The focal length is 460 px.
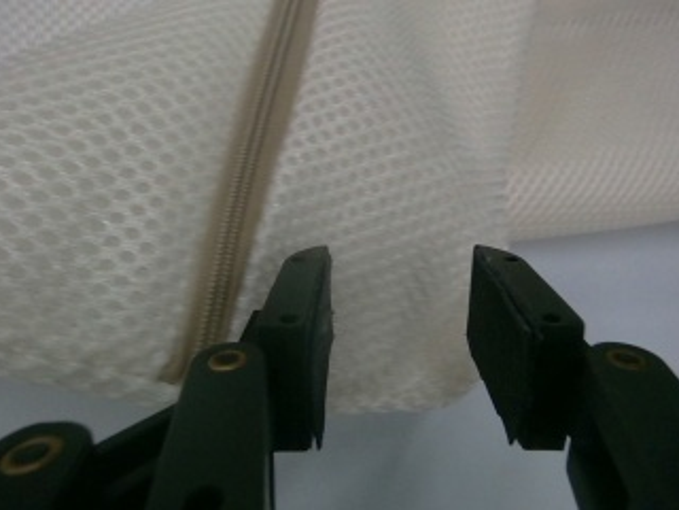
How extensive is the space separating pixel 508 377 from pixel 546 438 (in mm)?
11

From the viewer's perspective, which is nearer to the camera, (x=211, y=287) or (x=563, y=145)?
(x=211, y=287)

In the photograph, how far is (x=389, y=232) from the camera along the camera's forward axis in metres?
0.131

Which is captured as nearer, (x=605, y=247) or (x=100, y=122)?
(x=100, y=122)

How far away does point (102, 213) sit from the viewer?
107 mm

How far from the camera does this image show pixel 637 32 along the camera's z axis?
0.712ft

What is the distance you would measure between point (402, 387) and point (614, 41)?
20.1cm

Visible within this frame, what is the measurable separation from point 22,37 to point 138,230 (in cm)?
11.5

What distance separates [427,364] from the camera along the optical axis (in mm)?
139

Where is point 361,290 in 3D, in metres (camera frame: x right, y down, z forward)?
(0.006, 0.010, 0.128)

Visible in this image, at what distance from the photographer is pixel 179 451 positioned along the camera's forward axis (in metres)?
0.054

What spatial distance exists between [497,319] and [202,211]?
78mm

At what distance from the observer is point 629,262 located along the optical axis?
204mm

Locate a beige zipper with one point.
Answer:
(247, 181)

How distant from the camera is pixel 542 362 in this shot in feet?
0.234

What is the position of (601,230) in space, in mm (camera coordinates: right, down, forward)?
(122, -11, 209)

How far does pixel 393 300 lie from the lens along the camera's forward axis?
13.2cm

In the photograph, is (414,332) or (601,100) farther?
(601,100)
